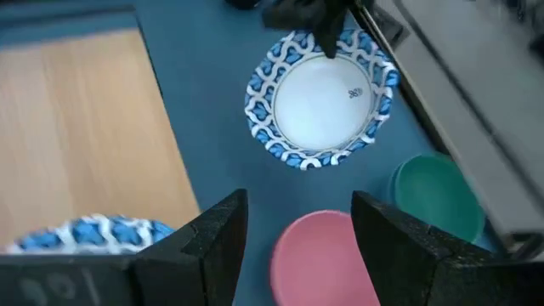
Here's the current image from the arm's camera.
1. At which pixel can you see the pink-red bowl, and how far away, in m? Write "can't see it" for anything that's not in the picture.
column 321, row 260, 0.383 metres
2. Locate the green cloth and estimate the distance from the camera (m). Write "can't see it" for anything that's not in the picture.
can't see it
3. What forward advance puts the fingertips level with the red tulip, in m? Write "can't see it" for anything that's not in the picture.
can't see it
